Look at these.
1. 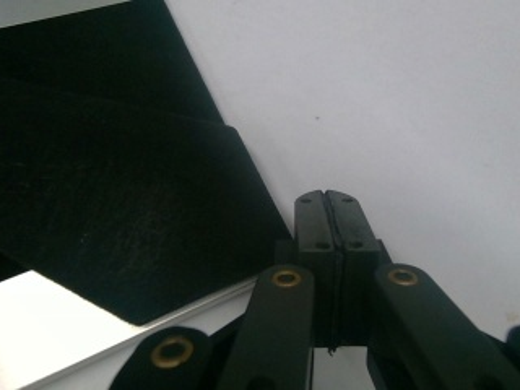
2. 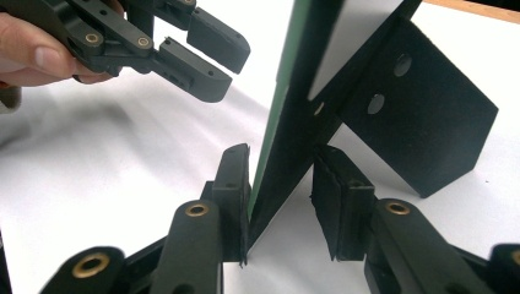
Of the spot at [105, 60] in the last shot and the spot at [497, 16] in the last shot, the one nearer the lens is the spot at [105, 60] in the last shot.
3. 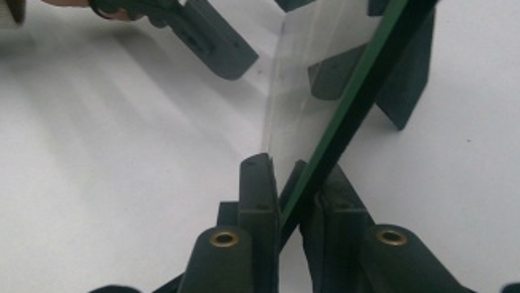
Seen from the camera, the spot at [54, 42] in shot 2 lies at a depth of 15.3 cm.
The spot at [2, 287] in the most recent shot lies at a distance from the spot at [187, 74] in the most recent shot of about 15.5 cm.
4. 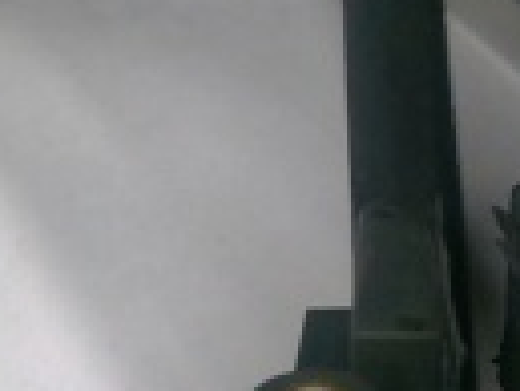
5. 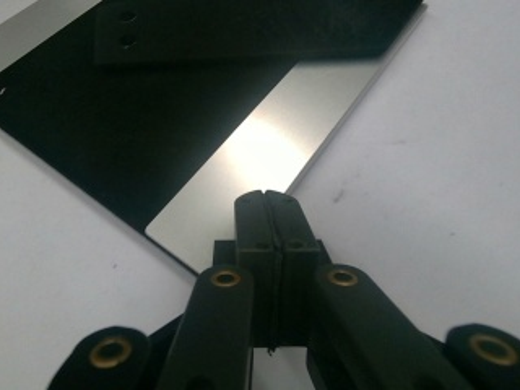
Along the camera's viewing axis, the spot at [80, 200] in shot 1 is 11.7 cm out.
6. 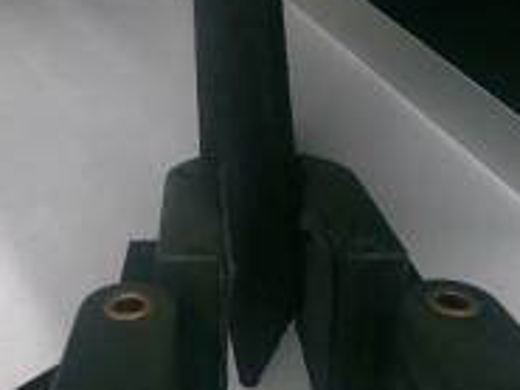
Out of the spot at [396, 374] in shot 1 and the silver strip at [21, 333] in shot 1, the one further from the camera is the silver strip at [21, 333] in shot 1.
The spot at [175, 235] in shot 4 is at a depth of 18.6 cm.
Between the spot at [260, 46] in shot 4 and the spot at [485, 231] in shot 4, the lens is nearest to the spot at [485, 231] in shot 4.
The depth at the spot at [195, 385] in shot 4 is 16.4 cm.
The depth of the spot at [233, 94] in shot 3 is 22.0 cm.
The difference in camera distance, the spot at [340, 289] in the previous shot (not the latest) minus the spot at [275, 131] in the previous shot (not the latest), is -7.0 cm.
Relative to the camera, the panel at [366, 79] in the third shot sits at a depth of 5.6 cm.
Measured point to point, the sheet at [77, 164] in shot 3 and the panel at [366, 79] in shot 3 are 18.1 cm apart.
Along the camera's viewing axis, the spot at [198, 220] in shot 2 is 6.4 cm out.
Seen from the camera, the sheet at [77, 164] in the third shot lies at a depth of 19.1 cm.
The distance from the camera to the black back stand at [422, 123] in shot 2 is 14.0 cm.
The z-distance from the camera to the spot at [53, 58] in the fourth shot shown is 22.5 cm.
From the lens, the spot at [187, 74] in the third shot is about 23.5 cm away.
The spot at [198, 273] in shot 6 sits 7.1 cm from the camera.
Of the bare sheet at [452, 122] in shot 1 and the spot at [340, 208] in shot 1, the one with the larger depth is the bare sheet at [452, 122] in shot 1.
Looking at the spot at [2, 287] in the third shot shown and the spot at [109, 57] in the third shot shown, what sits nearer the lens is the spot at [2, 287] in the third shot shown.
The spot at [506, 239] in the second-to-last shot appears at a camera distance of 11.8 cm.
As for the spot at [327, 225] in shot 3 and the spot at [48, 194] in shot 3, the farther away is the spot at [48, 194] in shot 3.
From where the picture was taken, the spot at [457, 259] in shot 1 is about 11.0 cm away.
